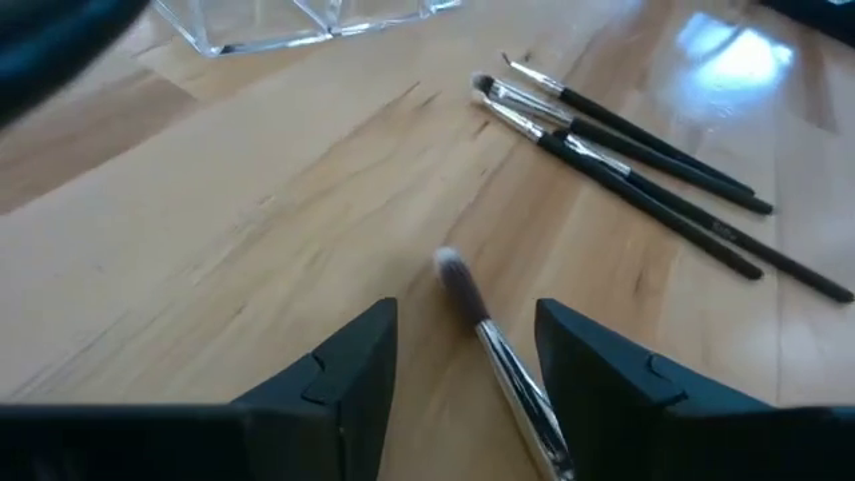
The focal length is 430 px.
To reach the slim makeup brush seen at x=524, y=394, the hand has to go right.
